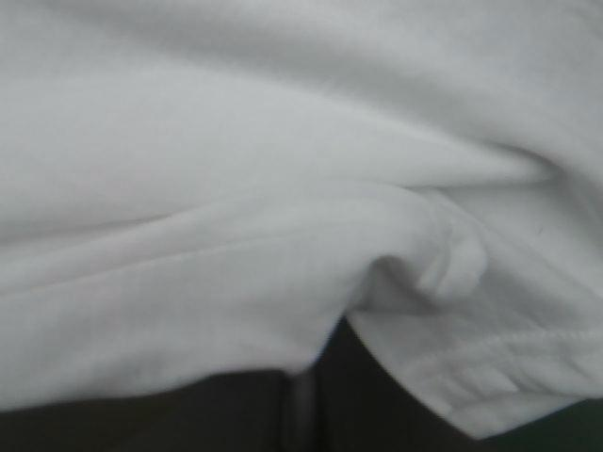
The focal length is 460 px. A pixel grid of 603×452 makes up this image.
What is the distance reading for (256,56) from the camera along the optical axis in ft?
0.301

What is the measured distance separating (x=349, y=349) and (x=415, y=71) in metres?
0.057

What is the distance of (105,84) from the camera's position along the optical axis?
0.090 metres

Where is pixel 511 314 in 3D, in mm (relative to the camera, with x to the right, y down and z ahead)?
(55, 29, 120)

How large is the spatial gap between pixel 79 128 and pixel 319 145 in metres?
0.046

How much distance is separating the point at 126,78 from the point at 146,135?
0.012 m

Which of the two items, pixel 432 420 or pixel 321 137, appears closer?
pixel 432 420

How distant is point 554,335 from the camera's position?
0.401 ft

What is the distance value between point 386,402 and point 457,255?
0.163 feet

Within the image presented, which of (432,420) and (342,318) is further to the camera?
(342,318)

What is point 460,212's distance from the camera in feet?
0.361

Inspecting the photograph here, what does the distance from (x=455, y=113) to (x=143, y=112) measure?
0.211 ft

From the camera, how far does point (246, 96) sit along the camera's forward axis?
0.308ft

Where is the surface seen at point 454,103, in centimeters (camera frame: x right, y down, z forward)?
(3.3, -2.1, 9.9)

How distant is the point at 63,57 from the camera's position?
87mm

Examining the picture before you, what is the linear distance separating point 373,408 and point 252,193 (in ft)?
0.150

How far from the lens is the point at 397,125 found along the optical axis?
10.1cm

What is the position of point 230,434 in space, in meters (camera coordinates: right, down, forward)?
(-0.009, 0.030, 0.062)

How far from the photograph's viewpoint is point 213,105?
3.62 inches

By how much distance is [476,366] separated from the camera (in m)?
0.122
